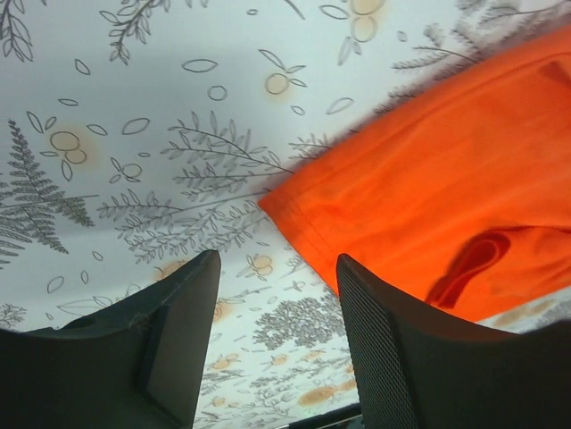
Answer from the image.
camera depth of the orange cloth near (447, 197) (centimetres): 20
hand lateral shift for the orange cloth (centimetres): 10 to the right
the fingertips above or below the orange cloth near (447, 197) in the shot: below
